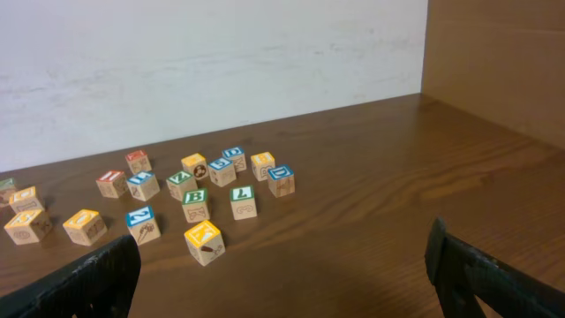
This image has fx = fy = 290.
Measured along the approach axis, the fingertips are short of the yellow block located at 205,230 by 177 millimetres.
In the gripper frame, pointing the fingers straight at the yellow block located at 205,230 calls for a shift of 82 millimetres left and 130 millimetres down.
